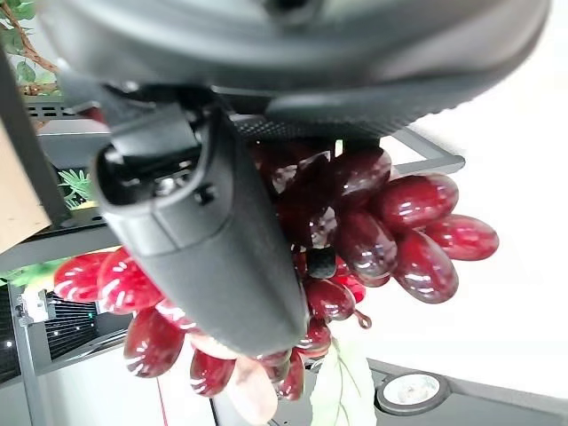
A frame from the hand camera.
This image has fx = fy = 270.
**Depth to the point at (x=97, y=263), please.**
0.105 m

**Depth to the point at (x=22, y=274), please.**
0.234 m

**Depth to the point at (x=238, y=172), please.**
0.058 m

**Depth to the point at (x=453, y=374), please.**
0.650 m

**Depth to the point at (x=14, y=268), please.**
0.213 m

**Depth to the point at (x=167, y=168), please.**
0.056 m

